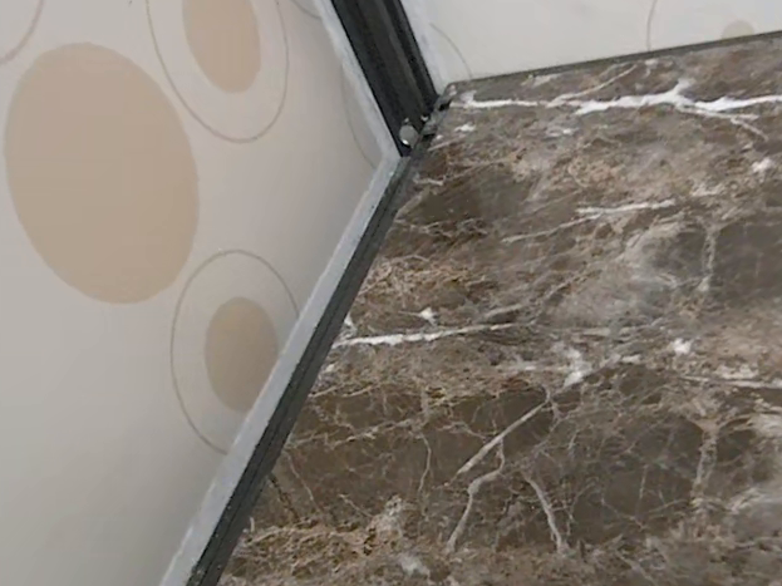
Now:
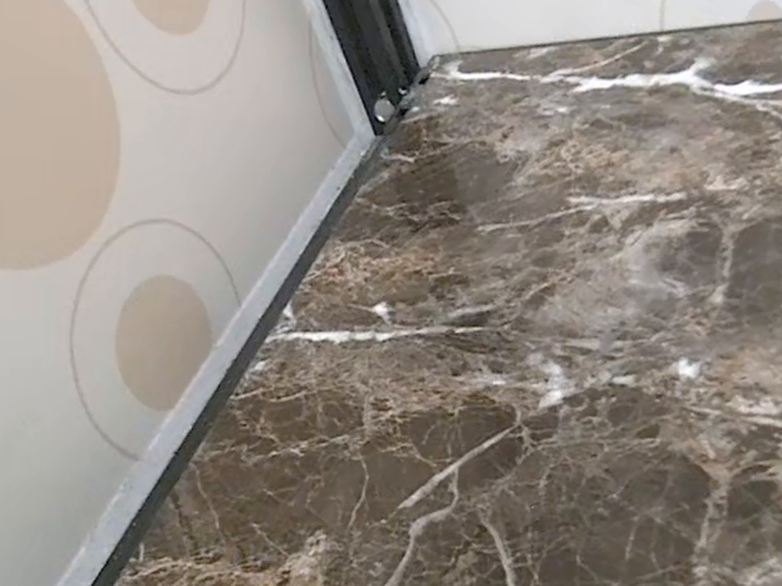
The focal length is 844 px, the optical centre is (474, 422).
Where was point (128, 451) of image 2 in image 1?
[218, 446]
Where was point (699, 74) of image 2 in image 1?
[682, 93]
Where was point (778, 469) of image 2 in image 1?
[755, 420]
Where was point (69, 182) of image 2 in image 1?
[162, 227]
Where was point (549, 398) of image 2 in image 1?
[571, 377]
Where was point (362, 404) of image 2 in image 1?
[419, 394]
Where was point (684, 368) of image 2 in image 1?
[679, 346]
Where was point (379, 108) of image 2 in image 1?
[404, 134]
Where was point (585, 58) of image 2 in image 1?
[584, 83]
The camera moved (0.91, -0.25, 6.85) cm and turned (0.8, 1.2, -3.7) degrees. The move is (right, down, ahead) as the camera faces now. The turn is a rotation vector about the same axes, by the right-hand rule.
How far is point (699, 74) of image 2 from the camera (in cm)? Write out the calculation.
Match in image 1: (682, 93)
Lens distortion: small, but non-square pixels can throw off triangulation
Depth by eye ≈ 37.2 cm
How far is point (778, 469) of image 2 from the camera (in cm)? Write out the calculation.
Match in image 1: (755, 420)
Lens distortion: small
Corrected for the turn = (755, 420) rotated by (-0.8, -1.2, 3.7) degrees = (735, 449)
Shift in x = 735 − 778 = -43 px
Pixels from centre = 735 − 474 = 261 px
Depth = (focal length × move right − pixels from centre × move ahead) ÷ shift = (844 × 0.91 − 261 × 6.85) ÷ (-43) = (768.04 − 1787.85) ÷ (-43) = -1019.81 ÷ (-43) = 23.7 cm
